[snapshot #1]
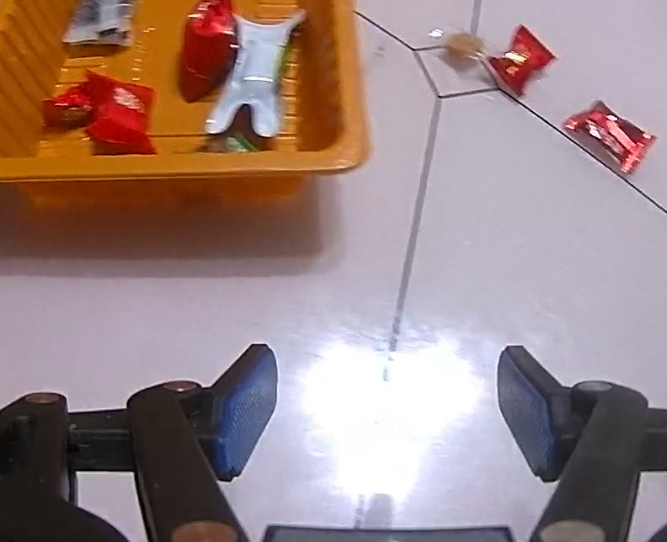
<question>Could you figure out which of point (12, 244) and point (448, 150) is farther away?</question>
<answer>Point (448, 150).</answer>
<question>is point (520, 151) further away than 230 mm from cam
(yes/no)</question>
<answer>Yes.</answer>
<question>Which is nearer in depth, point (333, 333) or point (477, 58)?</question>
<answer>Point (333, 333).</answer>
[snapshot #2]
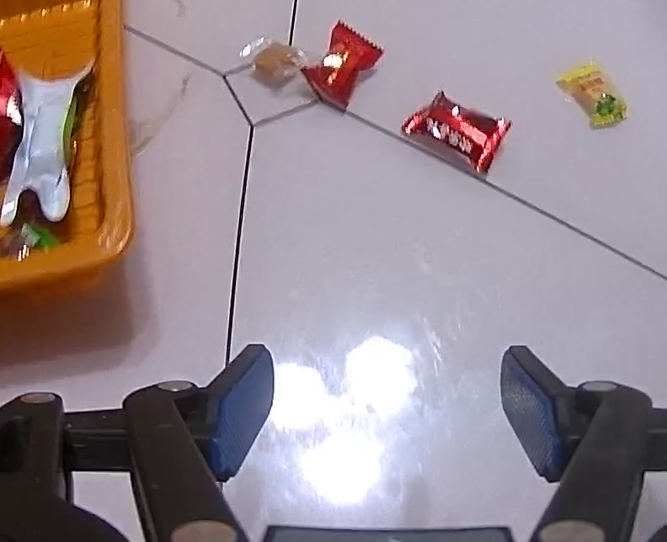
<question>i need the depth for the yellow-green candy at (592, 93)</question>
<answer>362 mm.</answer>
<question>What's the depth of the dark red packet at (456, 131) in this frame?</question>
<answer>340 mm.</answer>
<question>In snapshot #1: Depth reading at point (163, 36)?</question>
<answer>394 mm.</answer>
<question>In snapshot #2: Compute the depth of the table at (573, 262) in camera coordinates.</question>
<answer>323 mm.</answer>
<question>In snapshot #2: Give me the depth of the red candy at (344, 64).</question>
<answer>350 mm.</answer>
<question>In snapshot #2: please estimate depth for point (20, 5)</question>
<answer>376 mm.</answer>
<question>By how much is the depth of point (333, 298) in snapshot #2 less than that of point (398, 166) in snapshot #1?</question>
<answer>57 mm.</answer>
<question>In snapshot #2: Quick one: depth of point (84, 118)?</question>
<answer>341 mm.</answer>
